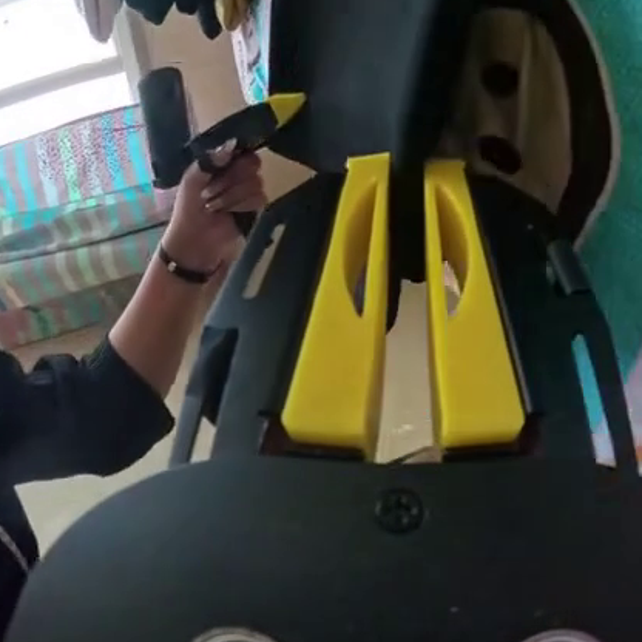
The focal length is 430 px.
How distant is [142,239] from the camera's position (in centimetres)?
117.1

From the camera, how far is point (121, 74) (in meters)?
1.237

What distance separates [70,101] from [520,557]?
5.476 feet

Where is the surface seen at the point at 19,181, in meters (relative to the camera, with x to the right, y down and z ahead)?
(-0.909, -0.329, 1.090)

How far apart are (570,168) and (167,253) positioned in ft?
1.230

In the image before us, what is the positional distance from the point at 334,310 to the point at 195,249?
1.163ft

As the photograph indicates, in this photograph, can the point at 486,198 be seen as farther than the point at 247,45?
No

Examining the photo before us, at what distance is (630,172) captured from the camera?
10.6 cm

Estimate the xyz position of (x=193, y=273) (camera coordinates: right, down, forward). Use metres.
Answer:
(-0.126, -0.041, 0.426)

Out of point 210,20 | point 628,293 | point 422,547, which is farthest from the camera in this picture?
point 210,20

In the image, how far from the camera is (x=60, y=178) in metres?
1.123

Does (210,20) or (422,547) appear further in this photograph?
(210,20)

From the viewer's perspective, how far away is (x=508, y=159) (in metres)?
0.157

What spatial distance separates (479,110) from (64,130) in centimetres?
130.9

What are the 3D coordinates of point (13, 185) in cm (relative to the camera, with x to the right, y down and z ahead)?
(-93.2, -31.5, 109.3)

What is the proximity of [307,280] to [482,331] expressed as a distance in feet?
0.115

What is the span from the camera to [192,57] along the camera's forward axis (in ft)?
3.657

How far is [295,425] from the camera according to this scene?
7.0cm

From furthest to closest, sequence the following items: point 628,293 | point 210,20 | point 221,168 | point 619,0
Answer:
point 210,20 → point 221,168 → point 628,293 → point 619,0

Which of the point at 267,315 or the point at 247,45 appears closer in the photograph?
the point at 267,315

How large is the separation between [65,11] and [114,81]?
29.9 cm

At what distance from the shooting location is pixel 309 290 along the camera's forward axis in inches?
3.37

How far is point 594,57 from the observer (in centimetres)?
9.7
